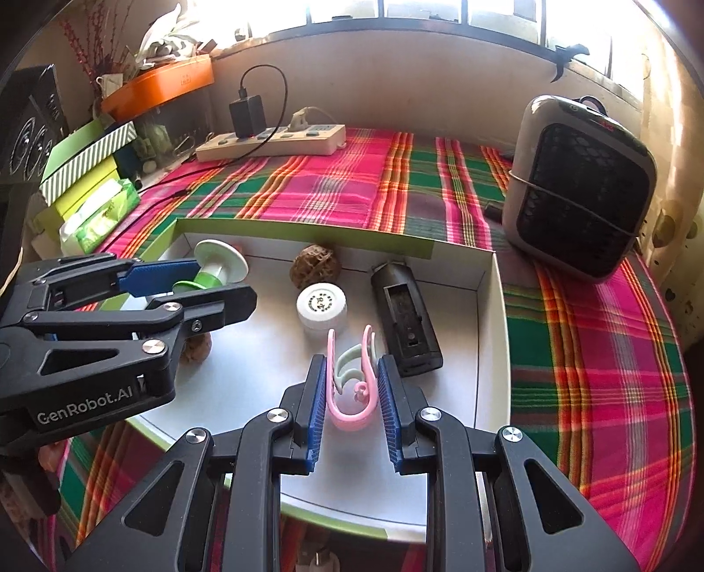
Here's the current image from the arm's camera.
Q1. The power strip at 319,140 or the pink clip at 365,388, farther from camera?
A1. The power strip

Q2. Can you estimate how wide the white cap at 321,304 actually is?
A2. 2.6 cm

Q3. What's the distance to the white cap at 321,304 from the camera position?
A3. 14.3 cm

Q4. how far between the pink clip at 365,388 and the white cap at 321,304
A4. 5.3 cm

